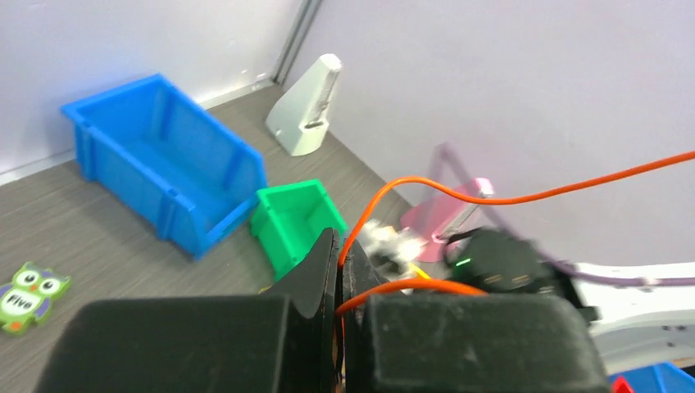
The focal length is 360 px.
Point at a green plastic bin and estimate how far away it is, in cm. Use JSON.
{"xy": [295, 212], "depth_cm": 64.6}
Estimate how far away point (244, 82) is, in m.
0.805
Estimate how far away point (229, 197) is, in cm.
59.7
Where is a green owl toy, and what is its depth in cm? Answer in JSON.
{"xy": [37, 286], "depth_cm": 38.7}
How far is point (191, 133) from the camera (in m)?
0.564
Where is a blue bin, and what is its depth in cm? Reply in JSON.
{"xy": [162, 155], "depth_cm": 58.4}
